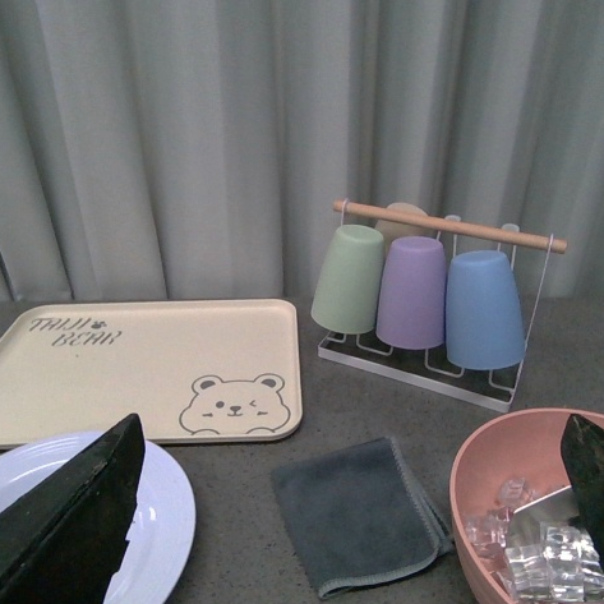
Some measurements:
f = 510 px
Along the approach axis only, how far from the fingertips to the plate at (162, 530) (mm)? 178 millimetres
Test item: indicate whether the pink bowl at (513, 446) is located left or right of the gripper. right
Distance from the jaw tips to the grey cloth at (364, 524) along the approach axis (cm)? 20 centimetres
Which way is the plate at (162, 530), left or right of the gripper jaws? left
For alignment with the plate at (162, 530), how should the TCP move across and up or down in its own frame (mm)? 115 millimetres to the left, then 272 millimetres down
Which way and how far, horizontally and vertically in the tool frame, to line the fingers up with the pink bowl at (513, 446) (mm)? 161 millimetres to the right, then 225 millimetres down
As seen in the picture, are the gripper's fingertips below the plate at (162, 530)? no
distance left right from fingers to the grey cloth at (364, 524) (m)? 0.04 metres to the right
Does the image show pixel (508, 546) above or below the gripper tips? below
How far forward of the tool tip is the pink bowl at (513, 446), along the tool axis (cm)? 22 centimetres
